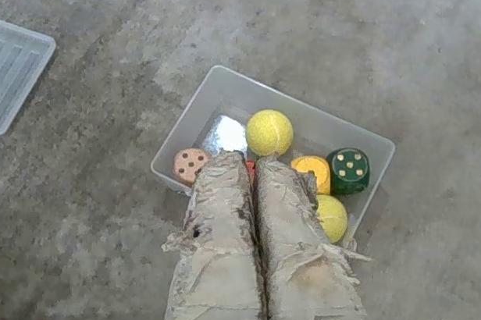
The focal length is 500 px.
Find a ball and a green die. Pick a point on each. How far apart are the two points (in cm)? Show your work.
Ball: at (269, 126), depth ≈ 66.6 cm
Green die: at (348, 161), depth ≈ 64.7 cm
Gap in the image plane ≈ 11.1 cm
Depth gap = 66.6 - 64.7 = 1.9 cm
Straight-line distance = sqrt(gap in the image plane^2 + depth gap^2) = sqrt(11.1^2 + 1.9^2) = 11.3 cm
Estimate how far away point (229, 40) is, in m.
0.784
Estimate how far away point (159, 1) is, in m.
0.818
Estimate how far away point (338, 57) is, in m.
0.761
